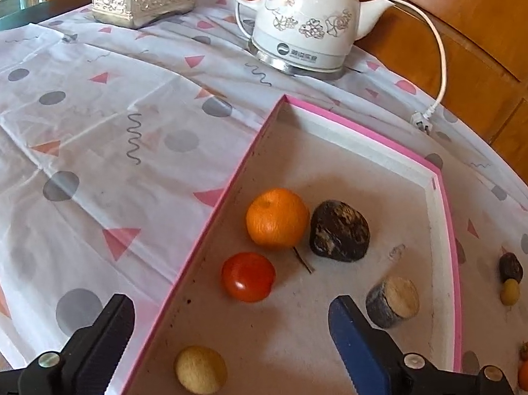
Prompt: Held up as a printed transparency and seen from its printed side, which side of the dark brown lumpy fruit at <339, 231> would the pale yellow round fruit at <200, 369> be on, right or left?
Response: left

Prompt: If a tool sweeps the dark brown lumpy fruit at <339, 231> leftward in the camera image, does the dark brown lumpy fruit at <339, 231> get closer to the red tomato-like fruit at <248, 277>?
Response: yes

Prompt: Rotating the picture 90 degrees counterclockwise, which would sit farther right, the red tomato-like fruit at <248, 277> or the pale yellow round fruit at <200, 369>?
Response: the pale yellow round fruit

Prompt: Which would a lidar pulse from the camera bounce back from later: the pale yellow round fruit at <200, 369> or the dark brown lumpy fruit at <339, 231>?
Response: the dark brown lumpy fruit

